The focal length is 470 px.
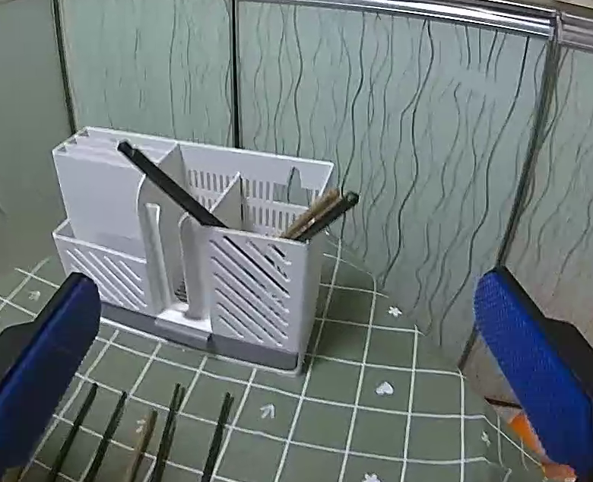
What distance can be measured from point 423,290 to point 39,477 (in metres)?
0.614

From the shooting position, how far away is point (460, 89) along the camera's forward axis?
0.545 m

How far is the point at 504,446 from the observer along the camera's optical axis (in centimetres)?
37.1

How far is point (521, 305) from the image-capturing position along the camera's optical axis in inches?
3.89

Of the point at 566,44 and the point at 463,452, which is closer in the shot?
the point at 463,452

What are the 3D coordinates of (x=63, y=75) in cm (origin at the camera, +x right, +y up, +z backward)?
(-51.0, 34.1, -87.8)

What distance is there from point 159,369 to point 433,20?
50.1 centimetres

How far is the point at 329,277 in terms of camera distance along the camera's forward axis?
0.541 metres

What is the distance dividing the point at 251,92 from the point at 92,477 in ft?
1.886

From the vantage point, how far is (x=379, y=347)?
0.459 metres

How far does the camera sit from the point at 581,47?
1.416 feet

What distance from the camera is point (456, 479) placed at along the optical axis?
0.332 m

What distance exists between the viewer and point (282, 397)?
40.9 centimetres

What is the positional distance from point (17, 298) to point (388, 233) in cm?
53.1

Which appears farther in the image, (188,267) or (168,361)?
(168,361)

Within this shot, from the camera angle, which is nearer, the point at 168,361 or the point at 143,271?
the point at 143,271

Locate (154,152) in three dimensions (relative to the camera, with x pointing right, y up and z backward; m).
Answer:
(-0.121, 0.073, -0.379)
